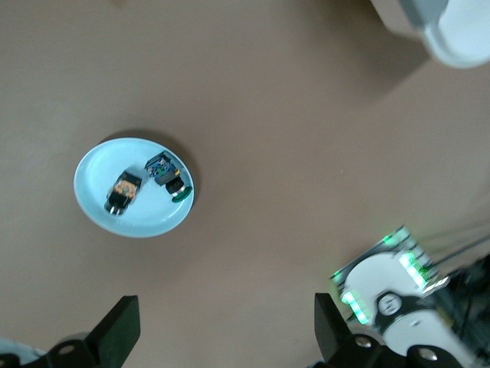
Depth aside, aligning with the orange switch seen at (122, 192) needs a move of 0.19m left and 0.03m up.
For the white box seen at (452, 31) versus the pale blue plate seen at (145, 221), the item nearer the tool tip is the white box.
Measured from the fingertips, the blue-and-green switch seen at (165, 172) is 0.33m away.
The fingertips would draw even with the orange switch seen at (122, 192) after a forward move of 0.31m.
